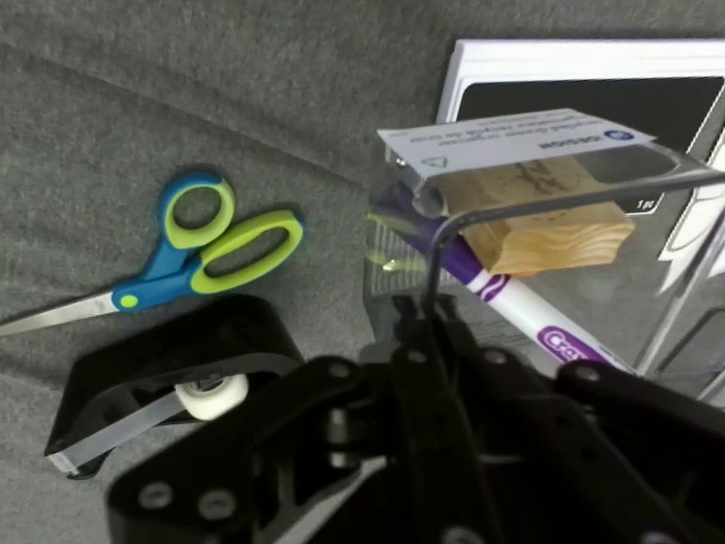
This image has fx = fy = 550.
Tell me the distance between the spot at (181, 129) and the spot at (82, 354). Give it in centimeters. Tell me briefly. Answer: Around 17.9 cm, point to point.
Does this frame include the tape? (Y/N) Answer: Y
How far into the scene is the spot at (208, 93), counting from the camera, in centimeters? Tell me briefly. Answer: Maybe 28.2 cm.
